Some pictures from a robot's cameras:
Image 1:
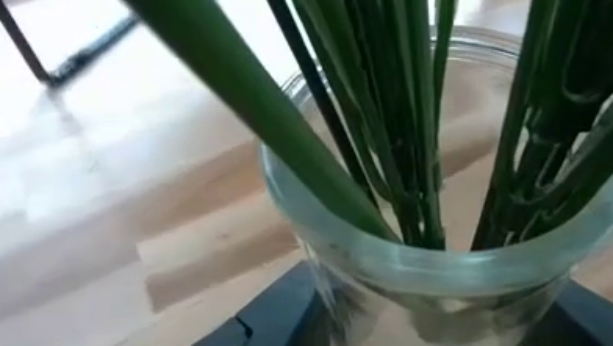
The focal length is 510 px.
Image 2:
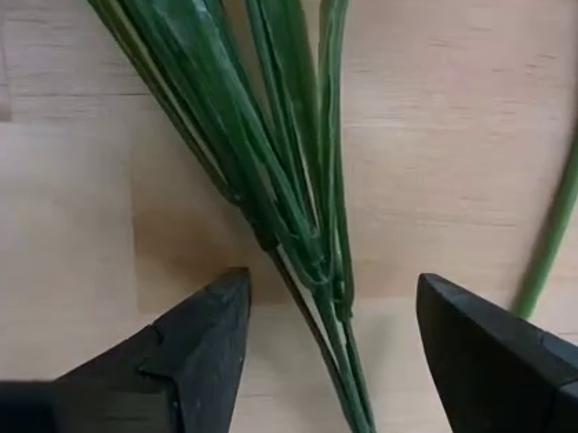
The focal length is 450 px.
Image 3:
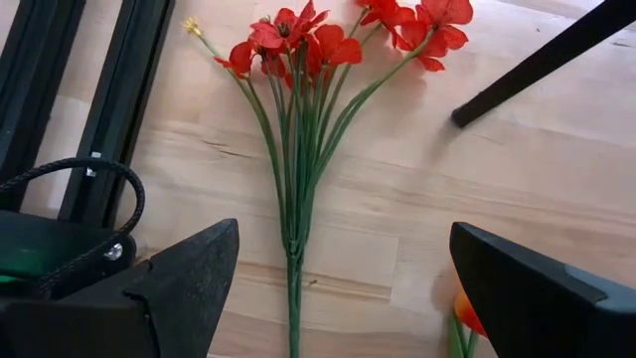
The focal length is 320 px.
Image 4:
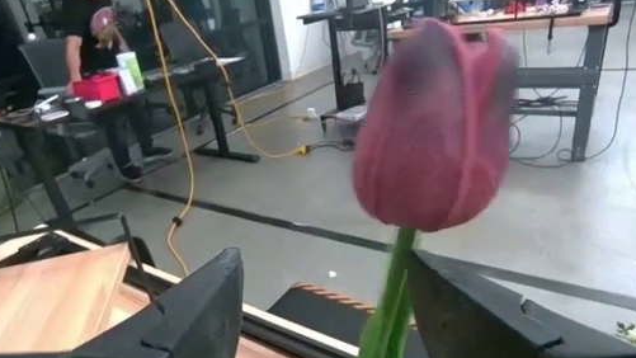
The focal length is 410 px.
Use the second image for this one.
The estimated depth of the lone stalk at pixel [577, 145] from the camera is 11.6 cm.
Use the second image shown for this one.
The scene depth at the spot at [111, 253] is 10.2 cm.
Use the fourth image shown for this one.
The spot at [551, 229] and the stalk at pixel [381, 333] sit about 220.9 cm from each other.
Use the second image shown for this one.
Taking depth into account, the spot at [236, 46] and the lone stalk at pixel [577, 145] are 9.2 cm apart.
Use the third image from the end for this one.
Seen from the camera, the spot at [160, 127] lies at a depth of 9.7 cm.
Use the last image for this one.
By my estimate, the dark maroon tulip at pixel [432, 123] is 10.3 cm from the camera.
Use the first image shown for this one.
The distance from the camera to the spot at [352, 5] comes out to 6.2 cm.
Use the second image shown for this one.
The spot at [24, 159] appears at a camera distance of 9.3 cm.
